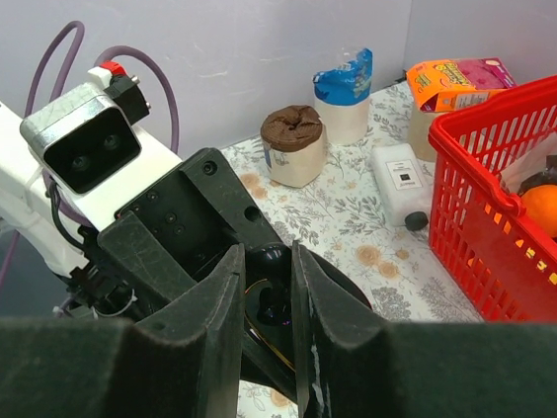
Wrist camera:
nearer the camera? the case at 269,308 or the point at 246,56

the case at 269,308

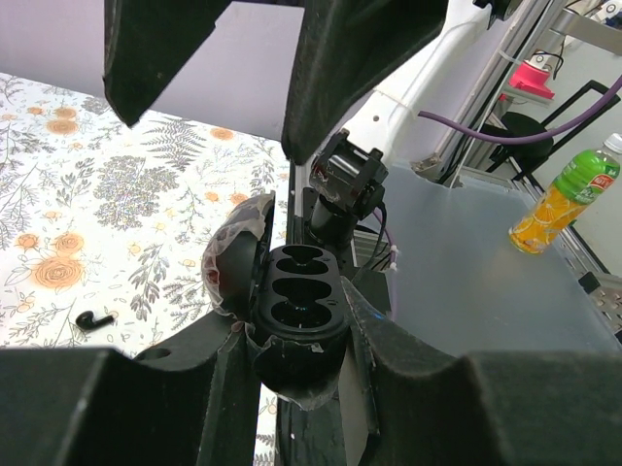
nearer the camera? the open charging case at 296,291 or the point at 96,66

the open charging case at 296,291

